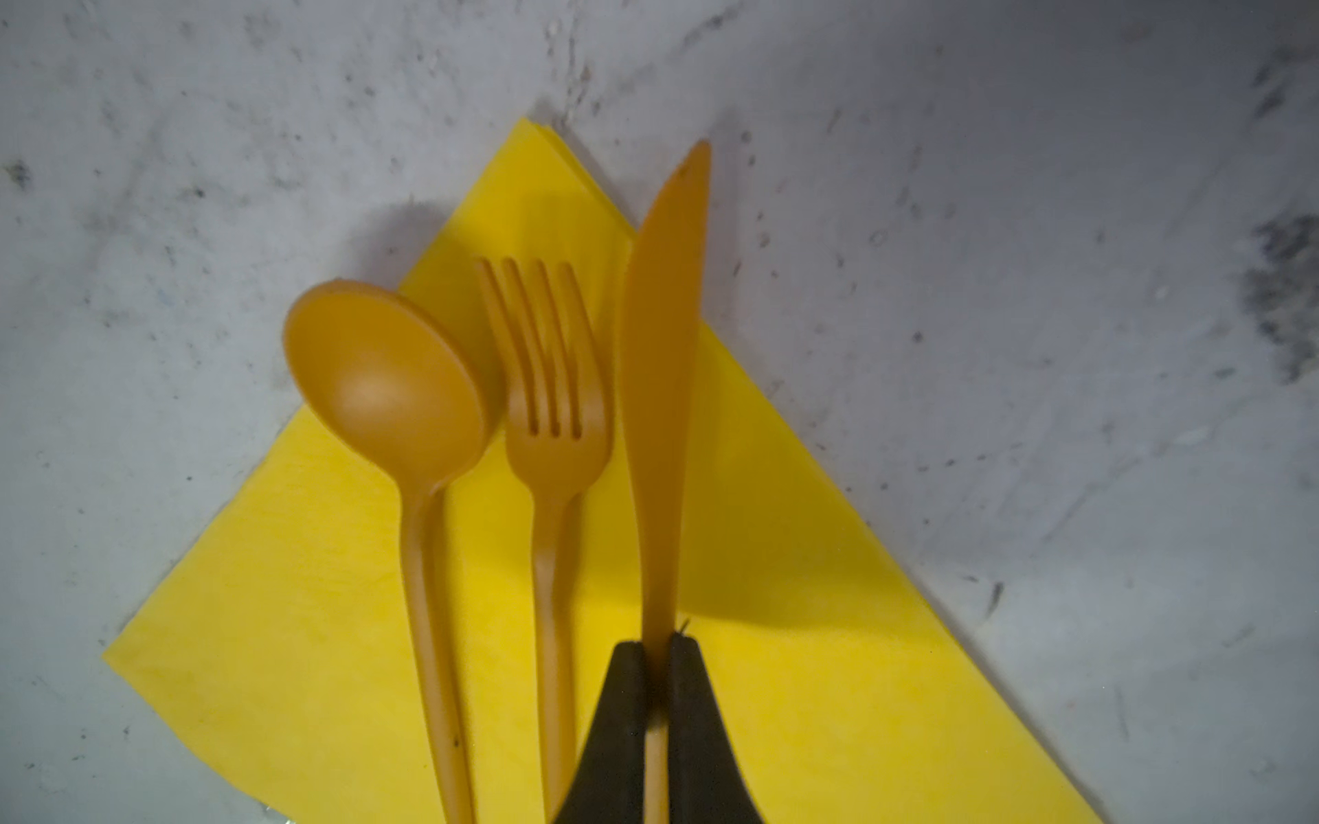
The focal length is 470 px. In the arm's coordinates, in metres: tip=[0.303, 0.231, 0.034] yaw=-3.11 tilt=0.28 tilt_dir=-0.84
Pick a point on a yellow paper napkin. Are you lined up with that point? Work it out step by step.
Yellow paper napkin: at (263, 650)
Spot straight below the gripper: (656, 612)
Offset right in the image ≈ -0.113 m
Offset up in the image ≈ -0.026 m
Image right, in the arm's axes = (cos(yaw), sin(yaw)) = (cos(-3.11), sin(-3.11)) = (-1.000, -0.032)
Image up, in the arm's axes = (-sin(yaw), cos(yaw)) = (0.032, -1.000)
Move = offset right × image right + offset up × image up = -0.113 × (-1.000, -0.032) + (-0.026) × (0.032, -1.000) = (0.112, 0.030) m
New position = tip + move = (0.303, 0.231) + (0.112, 0.030) = (0.415, 0.261) m
Length of the move = √(0.112² + 0.030²) = 0.116 m
Lined up (within 0.02 m)? 0.116 ≥ 0.02, so no
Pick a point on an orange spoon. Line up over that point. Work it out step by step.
Orange spoon: at (382, 375)
Spot straight below the gripper: (656, 612)
Offset right in the image ≈ -0.052 m
Offset up in the image ≈ 0.054 m
Image right, in the arm's axes = (cos(yaw), sin(yaw)) = (cos(-3.11), sin(-3.11)) = (-1.000, -0.032)
Image up, in the arm's axes = (-sin(yaw), cos(yaw)) = (0.032, -1.000)
Move = offset right × image right + offset up × image up = -0.052 × (-1.000, -0.032) + 0.054 × (0.032, -1.000) = (0.054, -0.052) m
New position = tip + move = (0.303, 0.231) + (0.054, -0.052) = (0.357, 0.179) m
Length of the move = √(0.054² + (-0.052)²) = 0.075 m
Lined up before moving (within 0.02 m)? 0.075 ≥ 0.02, so no
